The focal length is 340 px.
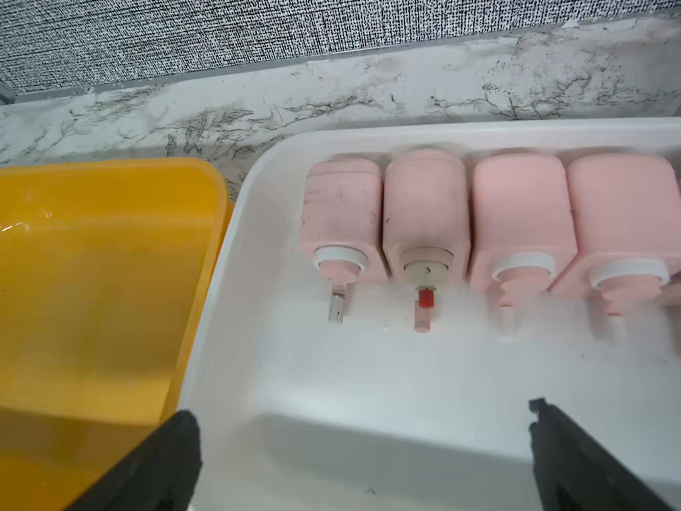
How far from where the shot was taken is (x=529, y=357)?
9.20 inches

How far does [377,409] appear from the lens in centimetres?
25.1

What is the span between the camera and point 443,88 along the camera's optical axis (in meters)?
0.35

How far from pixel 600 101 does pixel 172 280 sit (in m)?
0.43

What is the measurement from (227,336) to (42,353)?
0.23m

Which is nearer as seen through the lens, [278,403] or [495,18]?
[278,403]

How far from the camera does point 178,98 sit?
458 mm

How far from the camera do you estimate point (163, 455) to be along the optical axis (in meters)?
0.09

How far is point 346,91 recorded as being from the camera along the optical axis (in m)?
0.39

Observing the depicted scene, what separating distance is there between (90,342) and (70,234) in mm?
133

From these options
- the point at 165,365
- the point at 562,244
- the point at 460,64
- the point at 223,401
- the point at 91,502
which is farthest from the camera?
the point at 460,64

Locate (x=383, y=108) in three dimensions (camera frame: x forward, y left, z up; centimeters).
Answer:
(36.3, -4.8, 15.0)

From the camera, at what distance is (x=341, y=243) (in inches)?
8.71

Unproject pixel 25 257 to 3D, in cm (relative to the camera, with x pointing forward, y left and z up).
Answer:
(41.2, 35.2, 0.0)

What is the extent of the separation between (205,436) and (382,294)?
0.15 m

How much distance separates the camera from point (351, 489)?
0.24m

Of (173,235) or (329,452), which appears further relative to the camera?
(173,235)

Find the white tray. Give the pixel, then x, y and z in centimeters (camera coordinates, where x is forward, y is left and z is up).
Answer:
(417, 391), at (24.7, -5.6, -9.0)
